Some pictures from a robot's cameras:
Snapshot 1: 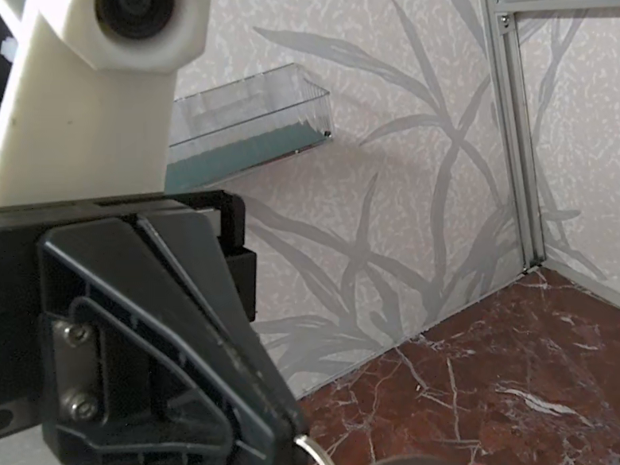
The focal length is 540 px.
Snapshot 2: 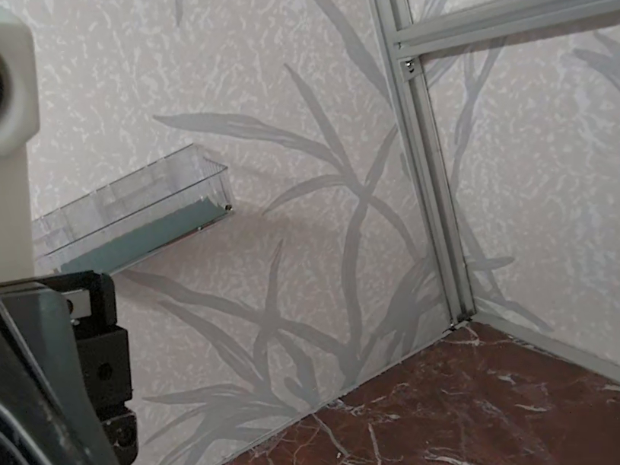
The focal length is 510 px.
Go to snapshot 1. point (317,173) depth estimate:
760 mm.
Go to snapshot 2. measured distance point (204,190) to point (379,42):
334 mm.
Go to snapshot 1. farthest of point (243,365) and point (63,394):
Point (63,394).
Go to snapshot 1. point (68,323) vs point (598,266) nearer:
Point (68,323).
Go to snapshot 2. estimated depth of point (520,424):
646 mm.
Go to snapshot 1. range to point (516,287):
802 mm.
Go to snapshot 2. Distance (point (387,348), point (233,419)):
279 mm.
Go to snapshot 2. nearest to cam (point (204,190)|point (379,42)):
Point (204,190).
